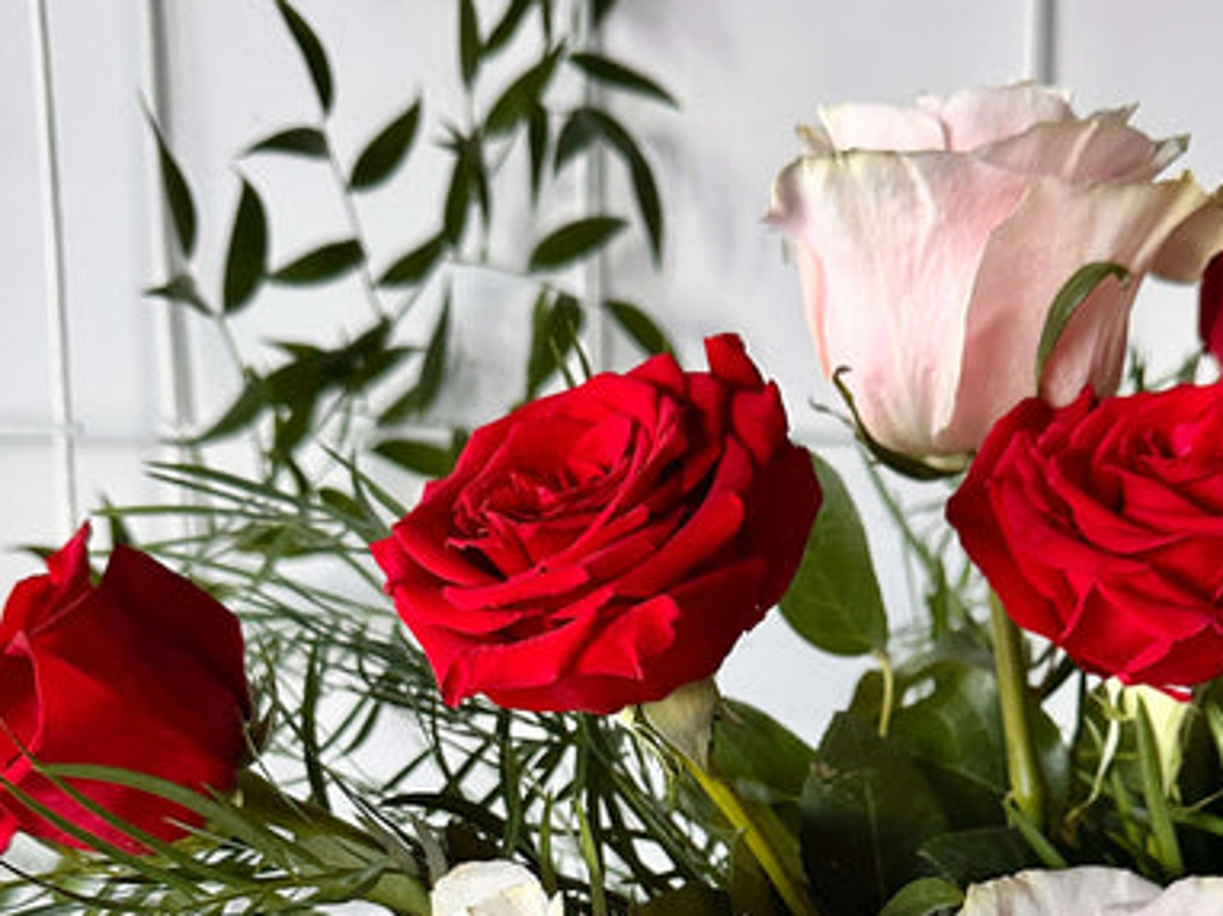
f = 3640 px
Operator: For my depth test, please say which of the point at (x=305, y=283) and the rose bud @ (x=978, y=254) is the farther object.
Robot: point at (x=305, y=283)
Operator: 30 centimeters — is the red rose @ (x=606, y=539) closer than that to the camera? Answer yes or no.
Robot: no
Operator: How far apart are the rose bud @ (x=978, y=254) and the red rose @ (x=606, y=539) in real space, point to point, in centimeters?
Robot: 10.0
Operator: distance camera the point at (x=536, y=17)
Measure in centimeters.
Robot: 100.5
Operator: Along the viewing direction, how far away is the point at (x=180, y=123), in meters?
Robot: 1.015
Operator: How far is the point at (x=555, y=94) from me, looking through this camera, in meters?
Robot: 1.009
